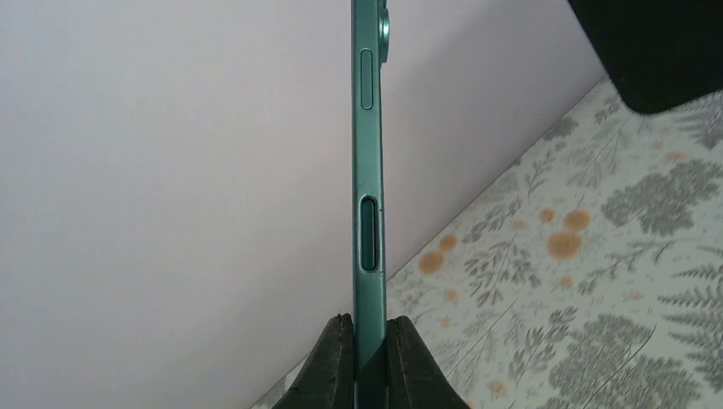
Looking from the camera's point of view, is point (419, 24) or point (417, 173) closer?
point (419, 24)

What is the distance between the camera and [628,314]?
37.3 centimetres

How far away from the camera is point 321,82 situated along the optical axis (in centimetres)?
41.2

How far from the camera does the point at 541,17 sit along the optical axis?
1.672 feet

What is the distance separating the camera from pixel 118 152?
13.95 inches

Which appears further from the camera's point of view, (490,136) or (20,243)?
(490,136)

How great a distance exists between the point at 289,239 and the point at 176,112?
0.199m

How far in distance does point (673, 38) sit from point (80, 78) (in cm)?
43.0

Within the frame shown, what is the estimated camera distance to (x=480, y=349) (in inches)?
16.91

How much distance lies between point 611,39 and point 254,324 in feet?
1.611

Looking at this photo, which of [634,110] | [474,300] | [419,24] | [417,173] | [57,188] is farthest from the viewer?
[417,173]

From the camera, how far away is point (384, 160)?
19.31 inches

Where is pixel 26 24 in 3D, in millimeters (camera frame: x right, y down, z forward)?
(-270, -144, 294)

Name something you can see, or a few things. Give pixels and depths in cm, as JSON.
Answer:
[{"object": "phone", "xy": [368, 170], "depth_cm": 9.0}, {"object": "case", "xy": [662, 51], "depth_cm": 19.4}]

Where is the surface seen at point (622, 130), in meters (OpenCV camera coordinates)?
(0.372, -0.104, 0.523)

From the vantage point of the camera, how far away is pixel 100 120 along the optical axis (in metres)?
0.338

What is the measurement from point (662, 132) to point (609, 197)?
123mm

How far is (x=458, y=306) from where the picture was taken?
1.580 feet
